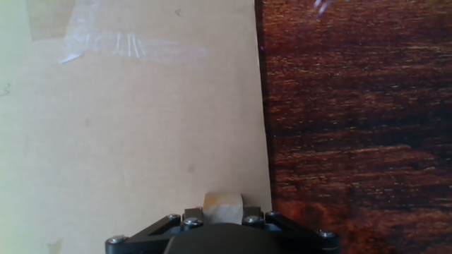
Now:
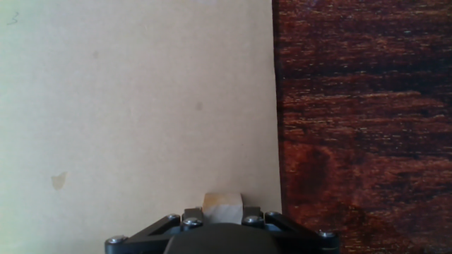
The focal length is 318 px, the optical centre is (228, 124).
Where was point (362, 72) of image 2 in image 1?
[352, 128]
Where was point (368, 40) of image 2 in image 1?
[356, 96]
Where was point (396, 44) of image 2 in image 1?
[384, 99]
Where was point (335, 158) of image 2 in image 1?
[329, 214]
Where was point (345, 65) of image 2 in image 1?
[335, 122]
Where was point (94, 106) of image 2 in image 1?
[87, 172]
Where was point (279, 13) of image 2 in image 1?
[267, 74]
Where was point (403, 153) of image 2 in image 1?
[396, 206]
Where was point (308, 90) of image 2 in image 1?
[299, 147]
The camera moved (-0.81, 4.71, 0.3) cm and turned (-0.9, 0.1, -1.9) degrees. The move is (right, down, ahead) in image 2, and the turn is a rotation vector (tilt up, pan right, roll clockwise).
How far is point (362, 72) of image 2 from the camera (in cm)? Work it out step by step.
Same point in image 1: (352, 128)
Lens distortion: small
Corrected for the turn = (352, 128) rotated by (0.9, -0.1, 1.9) degrees = (351, 127)
Parallax in y = 127 - 72 = 55 px
Pixels from centre = 127 - 124 = 3 px
Depth = (focal length * move down - pixels from centre * move ahead) / parallax = (318 * 4.71 - 3 * 0.3) / 55 = (1497.78 - 0.9) / 55 = 1496.88 / 55 = 27.2 cm
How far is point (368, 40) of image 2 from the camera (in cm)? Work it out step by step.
Same point in image 1: (356, 96)
Lens distortion: small
Corrected for the turn = (356, 96) rotated by (0.9, -0.1, 1.9) degrees = (356, 95)
Parallax in y = 95 - 40 = 55 px
Pixels from centre = 95 - 124 = -29 px
Depth = (focal length * move down - pixels from centre * move ahead) / parallax = (318 * 4.71 - (-29) * 0.3) / 55 = (1497.78 - (-8.7)) / 55 = 1506.48 / 55 = 27.4 cm
